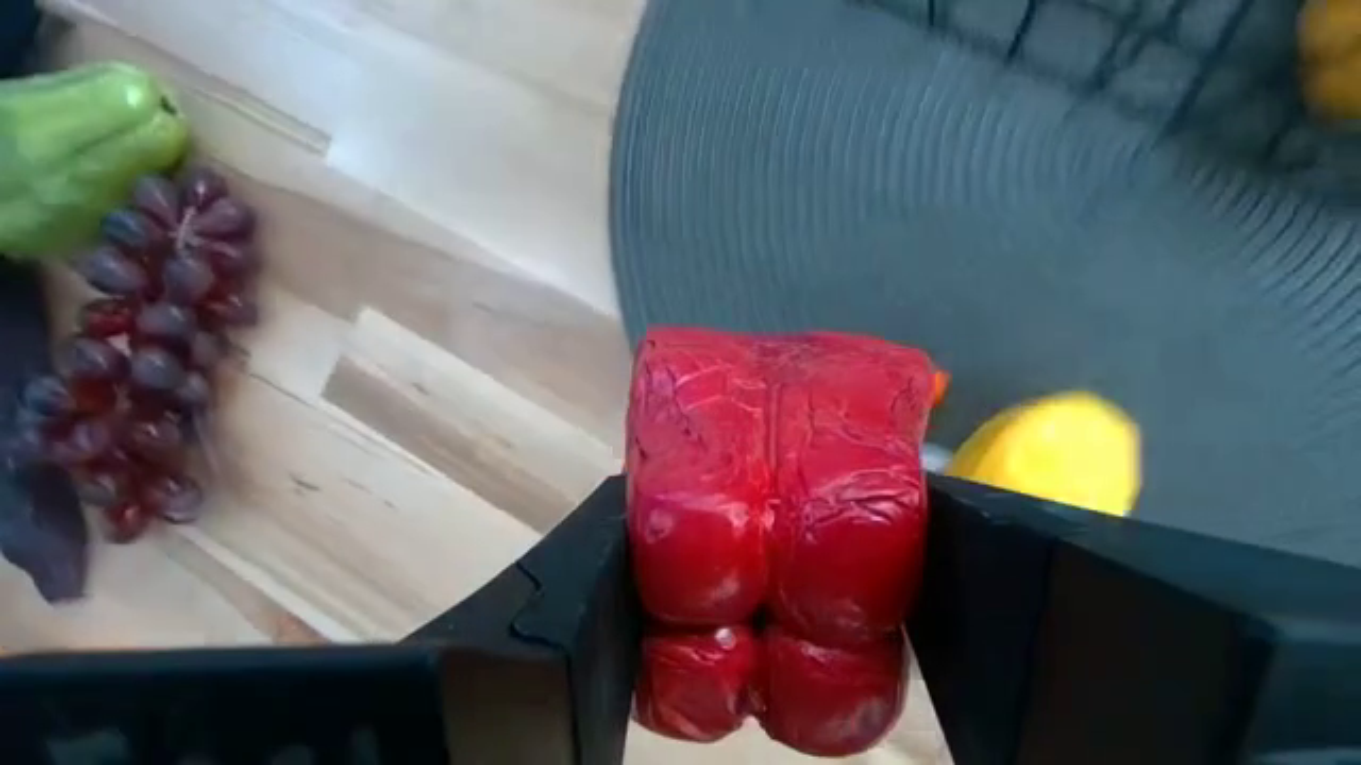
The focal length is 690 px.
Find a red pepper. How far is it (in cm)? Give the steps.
Position in the image: (777, 421)
Edge pixels: (758, 716), (787, 337)
Size in pixels = √((787 − 758)² + (716 − 337)²) = 380 px
Physical size ≈ 5.0 cm
Distance = focal length × physical size / size in pixels = 690 × 5.0 / 380 = 9.1 cm
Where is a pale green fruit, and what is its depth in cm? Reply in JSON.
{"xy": [92, 124], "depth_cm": 27.4}
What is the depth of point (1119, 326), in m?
0.229
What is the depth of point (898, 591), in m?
0.083
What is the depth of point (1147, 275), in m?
0.227
